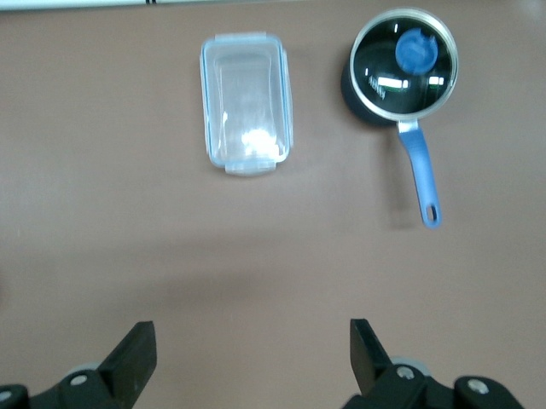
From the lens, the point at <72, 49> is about 23.1 in away.
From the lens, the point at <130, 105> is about 23.3 in away.
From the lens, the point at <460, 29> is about 23.6 in away.
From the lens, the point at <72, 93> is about 23.2 in away.
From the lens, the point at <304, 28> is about 23.4 in away.
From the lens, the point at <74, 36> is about 23.1 in away.
